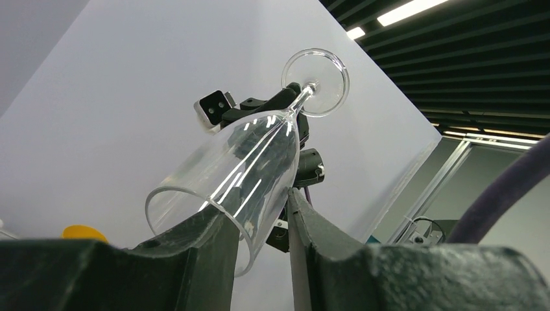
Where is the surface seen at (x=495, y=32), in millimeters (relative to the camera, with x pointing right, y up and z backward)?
(1612, 919, -2015)

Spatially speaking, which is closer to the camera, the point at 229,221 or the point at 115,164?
the point at 229,221

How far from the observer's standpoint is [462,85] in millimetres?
2675

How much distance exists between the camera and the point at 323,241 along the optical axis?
0.07 metres

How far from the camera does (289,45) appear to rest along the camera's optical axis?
30.44 inches

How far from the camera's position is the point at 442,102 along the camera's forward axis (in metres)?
3.12

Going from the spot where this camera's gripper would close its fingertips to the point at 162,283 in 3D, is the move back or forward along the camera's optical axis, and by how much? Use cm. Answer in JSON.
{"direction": "back", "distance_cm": 9.9}

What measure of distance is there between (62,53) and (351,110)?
76.6 cm

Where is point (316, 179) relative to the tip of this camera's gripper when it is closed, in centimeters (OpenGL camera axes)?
(7.2, -1.5, -28.3)

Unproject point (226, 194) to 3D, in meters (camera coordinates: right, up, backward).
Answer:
(-0.021, -0.016, -0.126)

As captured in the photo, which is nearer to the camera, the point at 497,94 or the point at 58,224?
the point at 58,224

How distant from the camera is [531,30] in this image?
5.960ft

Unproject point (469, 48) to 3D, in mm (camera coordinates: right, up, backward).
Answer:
(1618, 913, -2283)

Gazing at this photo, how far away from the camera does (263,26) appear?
2.440 feet

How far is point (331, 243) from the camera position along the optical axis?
7.5cm

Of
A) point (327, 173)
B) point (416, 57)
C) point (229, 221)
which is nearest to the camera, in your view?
point (229, 221)

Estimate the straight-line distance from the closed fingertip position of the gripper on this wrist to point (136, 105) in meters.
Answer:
0.66

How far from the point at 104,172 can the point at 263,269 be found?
51.6 cm

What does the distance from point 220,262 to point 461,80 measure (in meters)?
3.19

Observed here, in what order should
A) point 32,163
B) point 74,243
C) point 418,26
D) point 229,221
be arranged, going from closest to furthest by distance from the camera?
point 74,243 < point 229,221 < point 32,163 < point 418,26

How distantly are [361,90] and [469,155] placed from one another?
0.41m

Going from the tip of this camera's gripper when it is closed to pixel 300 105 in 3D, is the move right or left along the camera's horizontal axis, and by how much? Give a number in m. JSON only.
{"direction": "right", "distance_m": 0.034}

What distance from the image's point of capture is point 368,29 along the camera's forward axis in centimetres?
284.2

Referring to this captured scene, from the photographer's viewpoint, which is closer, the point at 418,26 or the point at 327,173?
the point at 327,173

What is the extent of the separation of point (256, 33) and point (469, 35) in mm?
2218

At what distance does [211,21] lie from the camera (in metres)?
0.71

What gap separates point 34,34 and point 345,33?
742mm
